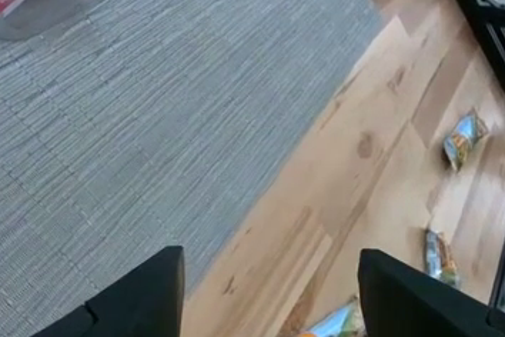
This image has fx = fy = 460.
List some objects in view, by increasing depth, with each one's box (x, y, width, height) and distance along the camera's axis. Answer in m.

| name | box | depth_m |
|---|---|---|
| small snack packet | [425, 228, 33, 59] | 0.445 |
| small snack packet | [444, 110, 44, 61] | 0.539 |

